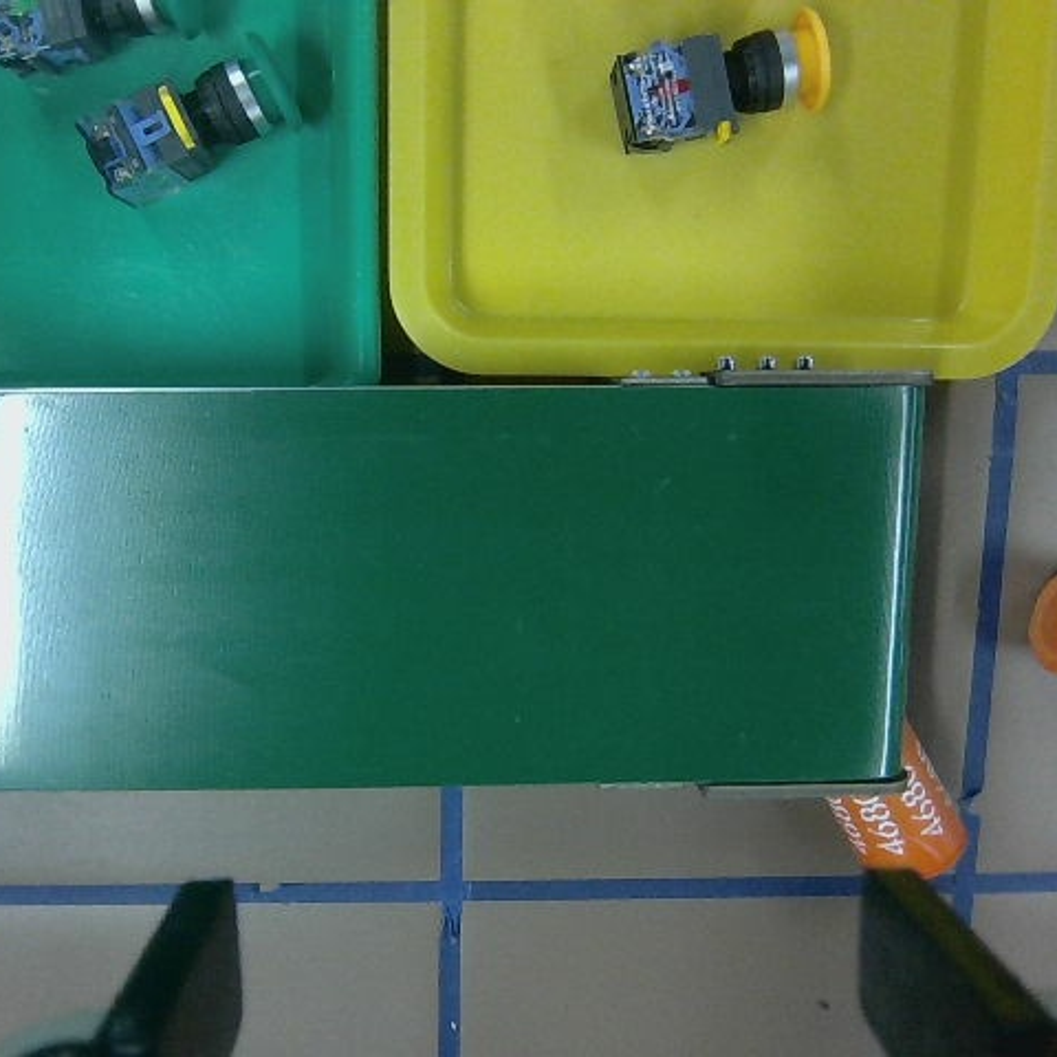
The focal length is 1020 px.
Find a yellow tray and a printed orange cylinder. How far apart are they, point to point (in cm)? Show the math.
Yellow tray: pixel (881, 232), depth: about 42.4 cm
Printed orange cylinder: pixel (899, 831), depth: about 41.9 cm
Offset in the image plane: about 24.7 cm
Depth offset = 42.4 - 41.9 = 0.5 cm
Straight-line distance = sqrt(offset in the image plane^2 + depth offset^2) = sqrt(24.7^2 + 0.5^2) = 24.7 cm
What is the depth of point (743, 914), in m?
0.474
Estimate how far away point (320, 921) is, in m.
0.470
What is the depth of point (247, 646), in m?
0.375
